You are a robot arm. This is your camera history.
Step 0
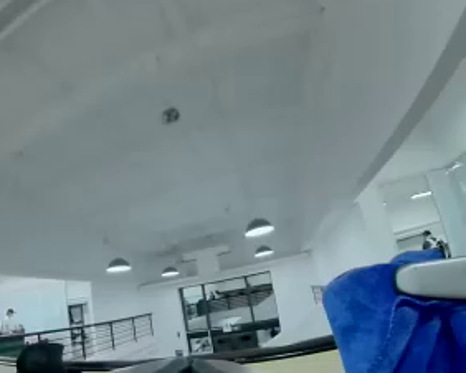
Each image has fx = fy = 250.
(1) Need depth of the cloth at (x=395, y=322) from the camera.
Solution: 0.5ft
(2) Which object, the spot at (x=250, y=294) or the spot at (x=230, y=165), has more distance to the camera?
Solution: The spot at (x=250, y=294)
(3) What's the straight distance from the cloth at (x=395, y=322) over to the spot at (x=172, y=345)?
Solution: 26.9ft
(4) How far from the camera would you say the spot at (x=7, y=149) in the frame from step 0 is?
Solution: 8.3ft
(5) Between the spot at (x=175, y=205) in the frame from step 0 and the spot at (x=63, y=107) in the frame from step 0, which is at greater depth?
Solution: The spot at (x=175, y=205) in the frame from step 0
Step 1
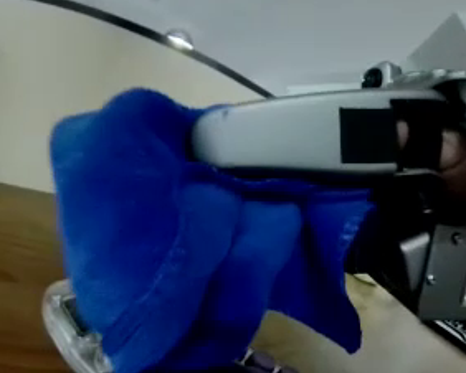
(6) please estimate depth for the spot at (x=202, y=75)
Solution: 1.3ft
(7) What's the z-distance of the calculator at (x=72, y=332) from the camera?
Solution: 0.3ft
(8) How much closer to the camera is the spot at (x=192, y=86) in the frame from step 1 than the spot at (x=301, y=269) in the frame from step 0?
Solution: 20.6ft
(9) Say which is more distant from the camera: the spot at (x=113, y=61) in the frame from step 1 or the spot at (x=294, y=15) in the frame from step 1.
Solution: The spot at (x=294, y=15) in the frame from step 1
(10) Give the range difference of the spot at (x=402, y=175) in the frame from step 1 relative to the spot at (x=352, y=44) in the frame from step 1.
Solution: -8.0ft
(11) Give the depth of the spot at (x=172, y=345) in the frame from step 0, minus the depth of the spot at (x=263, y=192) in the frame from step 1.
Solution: 21.1ft
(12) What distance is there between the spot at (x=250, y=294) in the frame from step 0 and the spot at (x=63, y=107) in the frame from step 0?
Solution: 21.6ft
